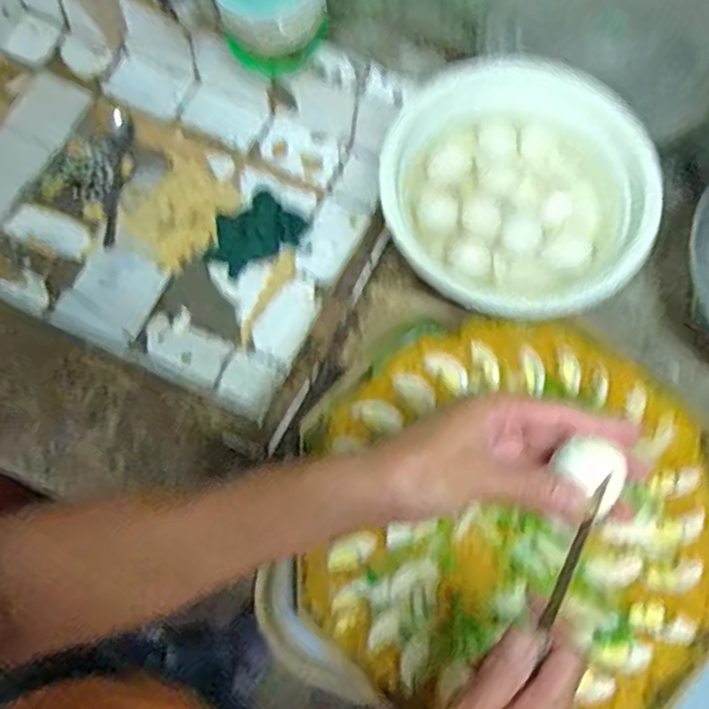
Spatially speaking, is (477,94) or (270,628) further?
(477,94)

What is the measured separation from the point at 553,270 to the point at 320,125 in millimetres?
354

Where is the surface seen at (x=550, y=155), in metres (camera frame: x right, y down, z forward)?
(0.202, -0.205, 0.694)

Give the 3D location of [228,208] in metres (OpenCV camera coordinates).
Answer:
(-0.152, -0.176, 0.812)

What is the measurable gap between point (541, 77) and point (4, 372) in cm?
59.5

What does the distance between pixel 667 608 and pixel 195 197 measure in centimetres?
65.8

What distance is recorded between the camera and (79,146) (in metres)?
0.837

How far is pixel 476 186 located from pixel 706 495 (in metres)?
0.357

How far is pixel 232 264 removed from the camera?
79.3 cm

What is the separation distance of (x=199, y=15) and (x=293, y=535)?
0.574 meters

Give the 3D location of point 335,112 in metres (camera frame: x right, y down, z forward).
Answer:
(-0.023, -0.292, 0.812)

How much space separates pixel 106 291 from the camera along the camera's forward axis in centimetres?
78.3

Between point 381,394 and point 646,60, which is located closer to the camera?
point 381,394

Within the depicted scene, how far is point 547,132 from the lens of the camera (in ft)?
2.244

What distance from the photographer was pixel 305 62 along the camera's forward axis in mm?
778

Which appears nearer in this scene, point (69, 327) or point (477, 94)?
point (477, 94)

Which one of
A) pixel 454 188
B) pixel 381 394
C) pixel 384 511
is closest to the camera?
pixel 384 511

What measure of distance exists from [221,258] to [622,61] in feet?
1.556

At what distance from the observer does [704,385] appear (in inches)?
26.02

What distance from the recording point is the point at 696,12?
598mm

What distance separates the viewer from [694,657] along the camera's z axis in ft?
1.738

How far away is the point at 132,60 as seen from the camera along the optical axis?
0.857 m

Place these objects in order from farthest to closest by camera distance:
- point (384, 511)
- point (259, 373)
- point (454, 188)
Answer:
point (259, 373) → point (454, 188) → point (384, 511)
